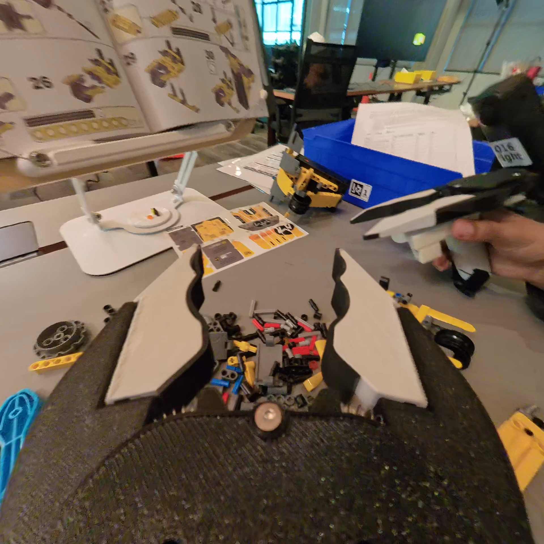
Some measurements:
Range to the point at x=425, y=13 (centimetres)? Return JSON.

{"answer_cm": 366}

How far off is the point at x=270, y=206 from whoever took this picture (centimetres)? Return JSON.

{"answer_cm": 43}

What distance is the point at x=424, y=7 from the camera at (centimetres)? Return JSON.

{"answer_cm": 364}

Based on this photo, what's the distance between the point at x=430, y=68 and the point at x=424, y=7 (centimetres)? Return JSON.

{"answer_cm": 153}

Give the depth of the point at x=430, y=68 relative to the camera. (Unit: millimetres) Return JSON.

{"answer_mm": 4846}

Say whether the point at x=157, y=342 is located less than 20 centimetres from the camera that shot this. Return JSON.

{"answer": true}

